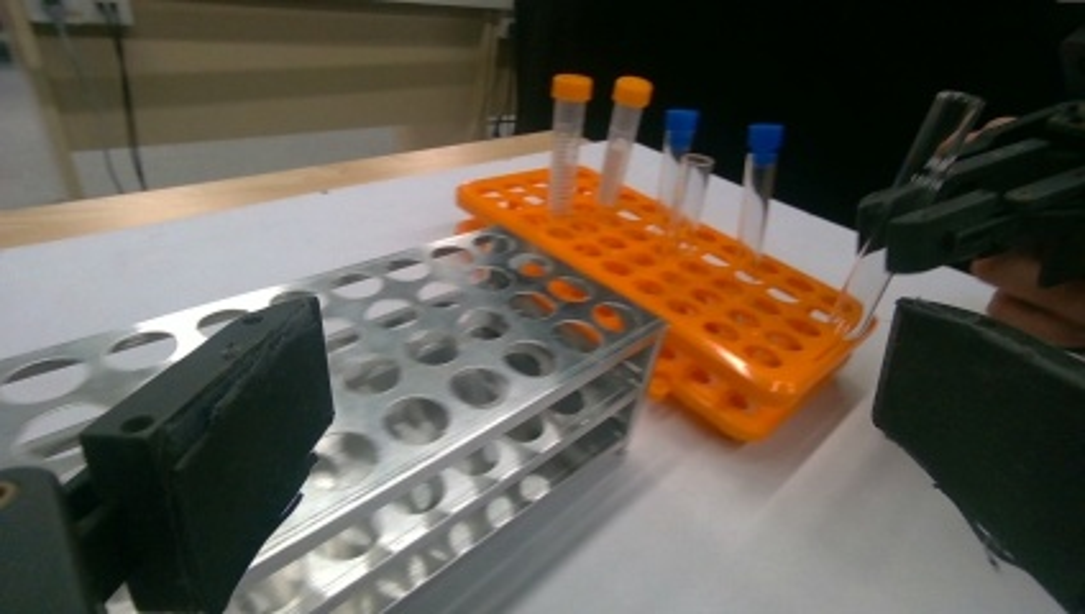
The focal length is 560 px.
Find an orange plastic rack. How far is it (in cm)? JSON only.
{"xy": [756, 344], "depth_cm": 26.3}
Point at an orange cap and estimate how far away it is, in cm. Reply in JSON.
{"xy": [571, 88], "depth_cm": 31.0}
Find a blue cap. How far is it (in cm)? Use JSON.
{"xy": [766, 134], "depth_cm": 28.7}
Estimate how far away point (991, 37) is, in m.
0.856
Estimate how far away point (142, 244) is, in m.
0.345
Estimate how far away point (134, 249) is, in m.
0.338
